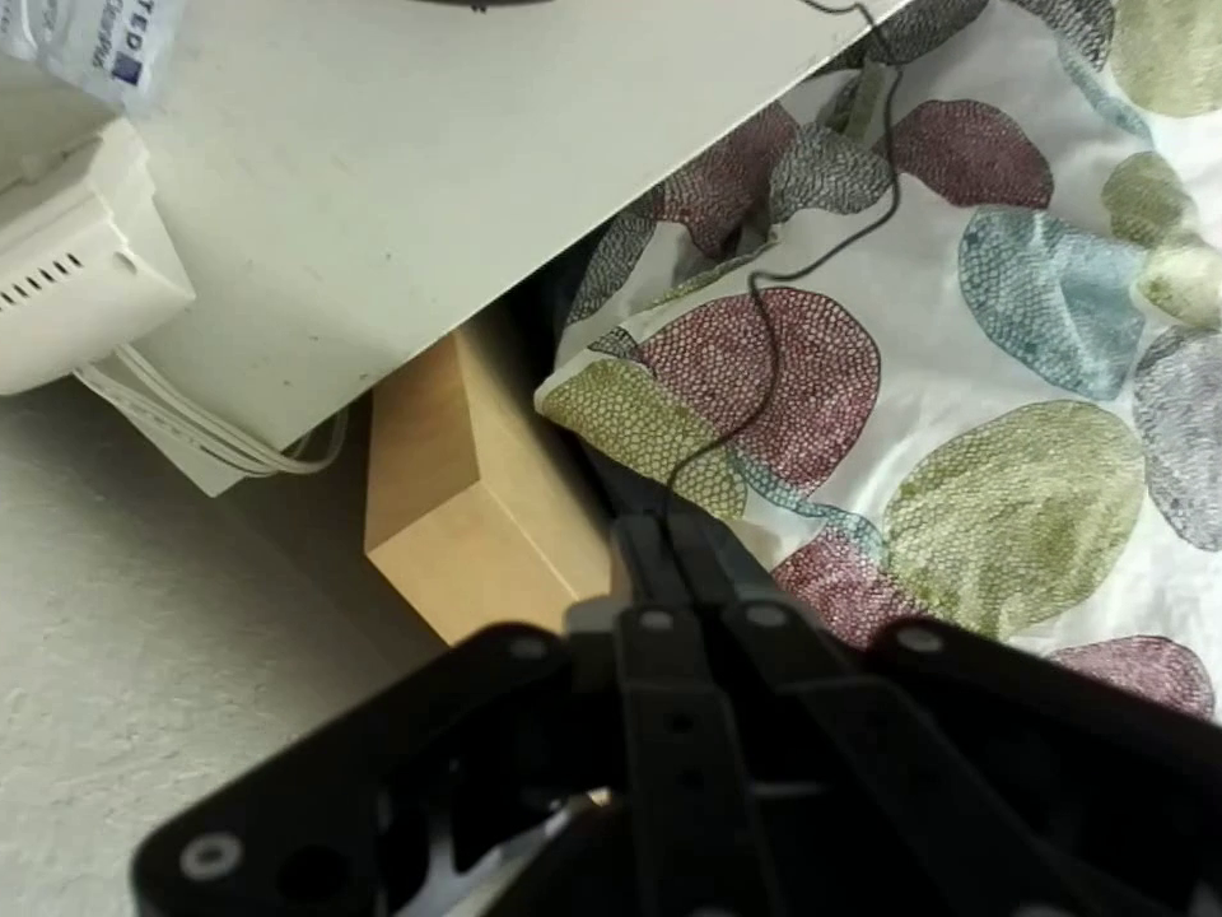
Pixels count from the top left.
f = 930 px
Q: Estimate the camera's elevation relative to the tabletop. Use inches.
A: The camera is at 14.3 inches.
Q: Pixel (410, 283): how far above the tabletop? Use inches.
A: It's 0.0 inches up.
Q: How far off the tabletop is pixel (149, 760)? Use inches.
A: It's 3.8 inches up.
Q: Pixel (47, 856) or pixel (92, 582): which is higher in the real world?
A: It's pixel (47, 856).
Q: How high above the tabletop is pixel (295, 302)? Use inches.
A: It's 0.0 inches up.
